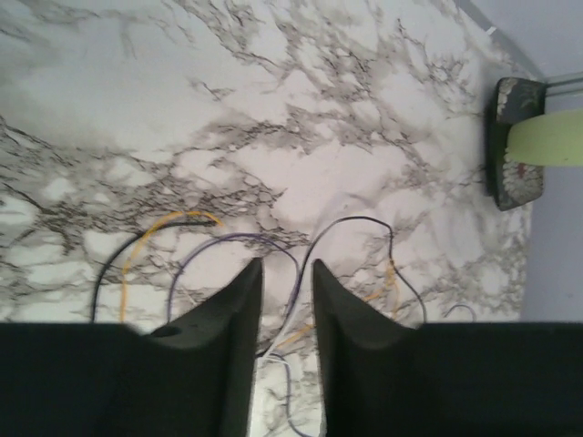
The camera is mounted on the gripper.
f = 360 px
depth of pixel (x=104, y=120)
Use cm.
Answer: 21.6
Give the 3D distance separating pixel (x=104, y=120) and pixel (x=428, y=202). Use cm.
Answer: 37.0
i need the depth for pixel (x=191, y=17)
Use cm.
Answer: 24.4
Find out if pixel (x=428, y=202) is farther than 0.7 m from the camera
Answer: no
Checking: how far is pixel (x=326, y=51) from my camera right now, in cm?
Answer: 32.3
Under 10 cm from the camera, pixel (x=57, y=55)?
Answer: no
